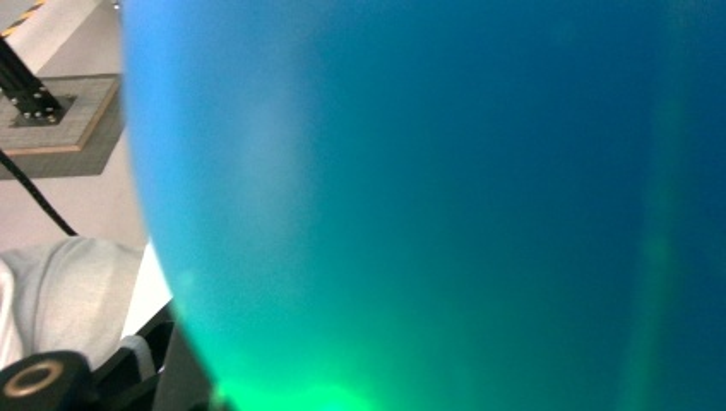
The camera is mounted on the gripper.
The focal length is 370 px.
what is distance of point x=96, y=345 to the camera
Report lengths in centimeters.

34.8 centimeters

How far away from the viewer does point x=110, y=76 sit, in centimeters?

176.4 centimeters

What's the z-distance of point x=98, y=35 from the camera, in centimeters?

209.5 centimeters

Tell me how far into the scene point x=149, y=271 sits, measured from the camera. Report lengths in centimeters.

24.7 centimeters

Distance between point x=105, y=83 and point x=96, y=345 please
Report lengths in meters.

1.817 meters

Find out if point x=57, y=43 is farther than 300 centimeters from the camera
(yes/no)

no

